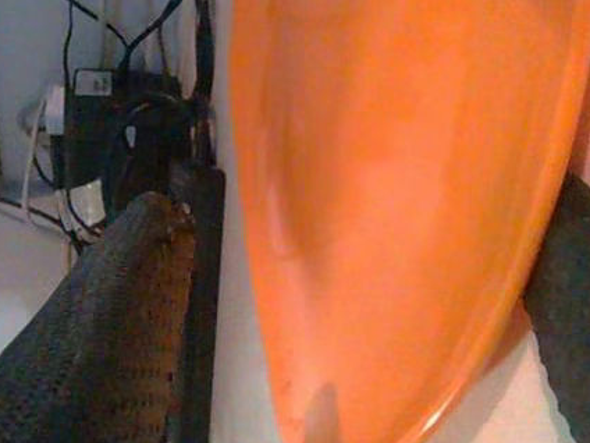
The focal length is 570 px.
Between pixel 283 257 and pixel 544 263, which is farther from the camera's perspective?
pixel 283 257

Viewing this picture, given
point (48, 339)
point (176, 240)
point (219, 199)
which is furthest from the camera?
point (219, 199)

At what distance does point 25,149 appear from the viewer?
668 mm

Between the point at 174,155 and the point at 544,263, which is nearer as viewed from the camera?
the point at 544,263

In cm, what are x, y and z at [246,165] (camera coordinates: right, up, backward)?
(-2.4, 2.8, -27.8)

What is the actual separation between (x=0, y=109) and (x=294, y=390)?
1.812ft

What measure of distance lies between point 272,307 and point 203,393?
215 mm

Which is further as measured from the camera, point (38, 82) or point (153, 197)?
point (38, 82)

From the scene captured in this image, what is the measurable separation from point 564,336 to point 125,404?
5.8 cm

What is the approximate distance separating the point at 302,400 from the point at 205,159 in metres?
0.258

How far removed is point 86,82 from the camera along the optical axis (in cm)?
54.6

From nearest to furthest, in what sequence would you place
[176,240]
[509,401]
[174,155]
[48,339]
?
[48,339]
[176,240]
[509,401]
[174,155]

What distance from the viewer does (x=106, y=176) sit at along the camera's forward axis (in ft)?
1.790

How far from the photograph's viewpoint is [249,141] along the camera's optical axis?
277mm

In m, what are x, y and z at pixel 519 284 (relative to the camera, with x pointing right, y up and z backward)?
(0.034, -0.010, -0.086)

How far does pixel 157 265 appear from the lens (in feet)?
0.271

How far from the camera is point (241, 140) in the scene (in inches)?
11.24

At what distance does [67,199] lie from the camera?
1.809 feet

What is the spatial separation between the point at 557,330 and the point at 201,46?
0.394 meters

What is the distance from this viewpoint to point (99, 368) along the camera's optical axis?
2.59 inches

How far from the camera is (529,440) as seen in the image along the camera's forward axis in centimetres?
10.9

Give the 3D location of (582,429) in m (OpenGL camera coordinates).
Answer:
(0.037, -0.027, -0.074)
